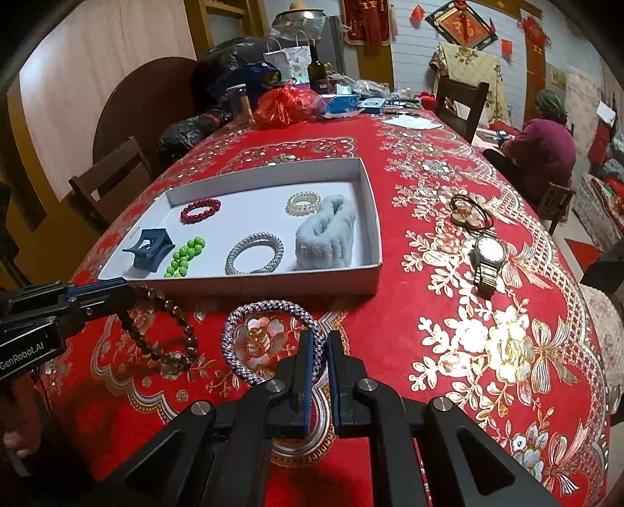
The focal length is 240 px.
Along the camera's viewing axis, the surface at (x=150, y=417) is 139 mm out.
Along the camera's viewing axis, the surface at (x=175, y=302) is 218 mm out.
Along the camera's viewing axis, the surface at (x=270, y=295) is 200 mm out.
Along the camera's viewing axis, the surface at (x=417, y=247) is 219 mm out.
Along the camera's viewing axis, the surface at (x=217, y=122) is 943 mm out.
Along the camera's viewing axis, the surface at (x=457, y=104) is 1766 mm out.
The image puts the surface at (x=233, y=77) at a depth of 657 mm.
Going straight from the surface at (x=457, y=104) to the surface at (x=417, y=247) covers 2848 mm.
